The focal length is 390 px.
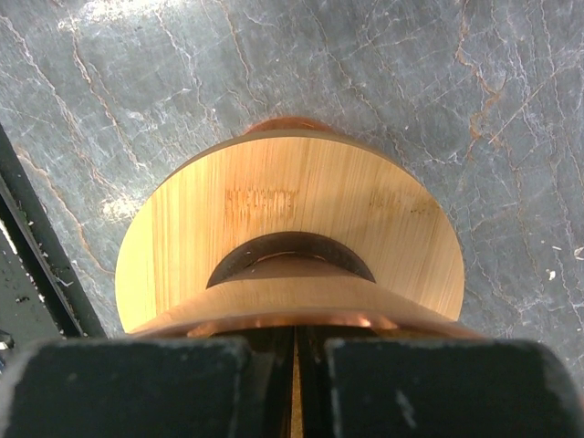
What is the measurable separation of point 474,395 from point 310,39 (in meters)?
0.236

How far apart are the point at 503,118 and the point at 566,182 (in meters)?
0.070

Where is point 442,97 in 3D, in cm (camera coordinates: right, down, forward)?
(9.5, -7.7, 24.6)

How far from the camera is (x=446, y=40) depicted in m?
0.233

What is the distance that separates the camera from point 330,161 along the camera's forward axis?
11.4cm

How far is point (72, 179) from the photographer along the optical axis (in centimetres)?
26.5

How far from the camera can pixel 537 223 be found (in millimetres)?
279

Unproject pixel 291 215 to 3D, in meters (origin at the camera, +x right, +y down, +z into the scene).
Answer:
(0.000, -0.001, 0.120)

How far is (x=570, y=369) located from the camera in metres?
0.332

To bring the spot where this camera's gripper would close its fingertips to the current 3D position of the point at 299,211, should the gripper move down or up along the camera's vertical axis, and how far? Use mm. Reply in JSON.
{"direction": "up", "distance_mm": 20}

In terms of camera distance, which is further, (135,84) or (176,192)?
(135,84)

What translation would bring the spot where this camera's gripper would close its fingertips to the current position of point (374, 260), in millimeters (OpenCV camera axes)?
(25, -5, -24)

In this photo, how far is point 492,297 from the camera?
0.303 metres

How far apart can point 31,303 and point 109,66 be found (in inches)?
7.49

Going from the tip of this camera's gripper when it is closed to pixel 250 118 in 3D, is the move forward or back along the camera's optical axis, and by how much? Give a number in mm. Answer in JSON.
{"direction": "forward", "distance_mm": 101}

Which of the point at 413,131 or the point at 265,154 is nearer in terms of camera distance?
the point at 265,154

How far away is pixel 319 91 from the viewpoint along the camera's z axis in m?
0.245

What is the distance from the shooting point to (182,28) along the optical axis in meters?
0.231

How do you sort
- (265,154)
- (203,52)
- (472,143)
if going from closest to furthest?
(265,154)
(203,52)
(472,143)

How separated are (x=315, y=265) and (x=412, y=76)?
0.179 m

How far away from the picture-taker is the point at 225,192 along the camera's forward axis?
4.62 inches

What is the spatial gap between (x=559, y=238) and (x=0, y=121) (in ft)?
1.284

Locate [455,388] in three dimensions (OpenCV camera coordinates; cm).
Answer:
(1.3, 1.3, 3.1)

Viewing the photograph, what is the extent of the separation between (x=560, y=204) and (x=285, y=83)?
0.694ft

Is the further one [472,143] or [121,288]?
[472,143]

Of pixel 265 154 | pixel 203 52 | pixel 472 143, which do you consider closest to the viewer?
pixel 265 154

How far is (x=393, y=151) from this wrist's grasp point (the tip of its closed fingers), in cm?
14.3
